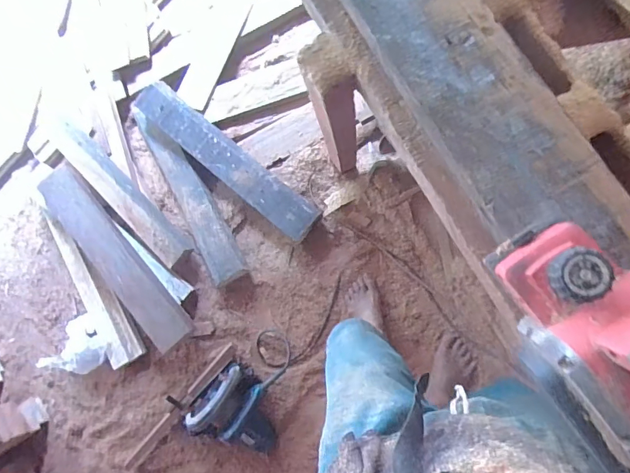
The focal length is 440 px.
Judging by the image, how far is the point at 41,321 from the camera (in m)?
1.283

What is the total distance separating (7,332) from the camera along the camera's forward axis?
4.167ft

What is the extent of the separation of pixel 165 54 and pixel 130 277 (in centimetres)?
63.7

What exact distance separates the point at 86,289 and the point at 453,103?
1.139 meters

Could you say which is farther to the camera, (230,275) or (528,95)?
(230,275)

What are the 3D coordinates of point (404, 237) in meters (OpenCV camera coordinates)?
(0.233, 0.004, 1.152)

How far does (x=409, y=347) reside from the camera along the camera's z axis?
3.924 feet

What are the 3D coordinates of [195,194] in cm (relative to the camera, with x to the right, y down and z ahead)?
(-32.2, -11.3, 119.0)

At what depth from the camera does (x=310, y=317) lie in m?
1.225

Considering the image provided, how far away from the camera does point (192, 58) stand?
1244 millimetres

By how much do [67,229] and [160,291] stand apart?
309 mm

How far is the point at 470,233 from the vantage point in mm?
480

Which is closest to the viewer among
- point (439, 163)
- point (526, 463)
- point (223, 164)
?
point (526, 463)

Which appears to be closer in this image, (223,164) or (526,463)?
(526,463)

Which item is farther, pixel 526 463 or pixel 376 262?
pixel 376 262

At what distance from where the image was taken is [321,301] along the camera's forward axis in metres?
1.226

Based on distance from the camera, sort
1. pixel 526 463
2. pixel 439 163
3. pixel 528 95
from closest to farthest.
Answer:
1. pixel 526 463
2. pixel 528 95
3. pixel 439 163

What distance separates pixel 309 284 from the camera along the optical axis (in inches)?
48.19

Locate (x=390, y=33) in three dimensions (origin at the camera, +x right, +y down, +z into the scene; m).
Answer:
(0.078, -0.210, 0.457)

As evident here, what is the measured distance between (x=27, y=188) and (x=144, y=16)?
0.593 m

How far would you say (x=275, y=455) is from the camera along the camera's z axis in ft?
3.879

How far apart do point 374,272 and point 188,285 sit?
0.521 metres

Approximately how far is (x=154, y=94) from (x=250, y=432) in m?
0.938
